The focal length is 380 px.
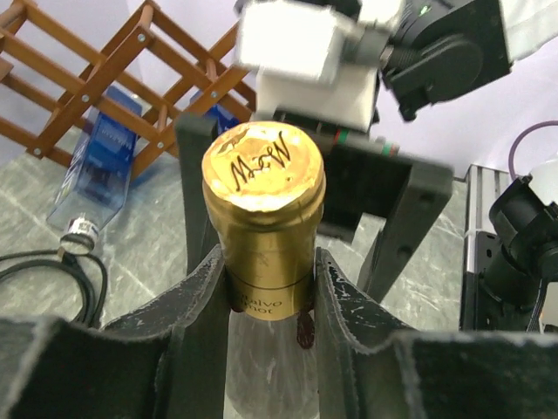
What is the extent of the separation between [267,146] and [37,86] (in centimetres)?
63.4

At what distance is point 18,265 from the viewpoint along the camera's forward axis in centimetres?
44.7

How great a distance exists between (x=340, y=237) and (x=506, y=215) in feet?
0.784

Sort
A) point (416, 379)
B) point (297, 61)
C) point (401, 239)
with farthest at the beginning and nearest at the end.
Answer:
1. point (401, 239)
2. point (297, 61)
3. point (416, 379)

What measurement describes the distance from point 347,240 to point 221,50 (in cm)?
43.4

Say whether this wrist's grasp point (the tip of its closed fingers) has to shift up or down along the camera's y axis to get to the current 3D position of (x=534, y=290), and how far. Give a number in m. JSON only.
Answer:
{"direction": "down", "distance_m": 0.072}

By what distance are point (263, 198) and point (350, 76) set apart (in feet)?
0.357

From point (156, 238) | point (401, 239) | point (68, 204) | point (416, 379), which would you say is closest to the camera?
point (416, 379)

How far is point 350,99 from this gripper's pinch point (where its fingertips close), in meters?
0.085

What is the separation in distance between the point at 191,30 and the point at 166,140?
326 mm

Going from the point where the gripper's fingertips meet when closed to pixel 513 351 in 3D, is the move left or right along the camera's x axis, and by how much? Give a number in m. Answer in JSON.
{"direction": "right", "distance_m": 0.021}

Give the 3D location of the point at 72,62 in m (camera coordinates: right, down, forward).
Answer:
(-0.367, -0.262, 0.682)

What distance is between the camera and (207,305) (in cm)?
8.9

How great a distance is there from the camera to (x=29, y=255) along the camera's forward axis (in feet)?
1.535

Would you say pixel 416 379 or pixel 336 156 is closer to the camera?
pixel 416 379

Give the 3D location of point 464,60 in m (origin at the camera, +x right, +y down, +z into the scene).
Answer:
(0.111, -0.089, 0.220)

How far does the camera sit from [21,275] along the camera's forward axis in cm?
45.0

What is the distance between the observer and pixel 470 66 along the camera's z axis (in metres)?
0.222

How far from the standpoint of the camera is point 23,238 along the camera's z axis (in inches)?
19.44

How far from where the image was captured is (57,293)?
43.3 cm

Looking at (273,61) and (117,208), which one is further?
(117,208)

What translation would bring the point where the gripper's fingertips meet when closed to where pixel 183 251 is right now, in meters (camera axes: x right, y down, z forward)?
(-0.122, 0.036, 0.340)

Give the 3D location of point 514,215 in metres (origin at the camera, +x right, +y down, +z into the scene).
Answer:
(0.242, 0.006, 0.374)

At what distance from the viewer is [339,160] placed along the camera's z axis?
0.636ft

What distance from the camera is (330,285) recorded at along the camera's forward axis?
10.6 centimetres

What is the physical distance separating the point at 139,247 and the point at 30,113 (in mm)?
332

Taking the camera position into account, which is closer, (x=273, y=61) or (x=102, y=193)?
(x=273, y=61)
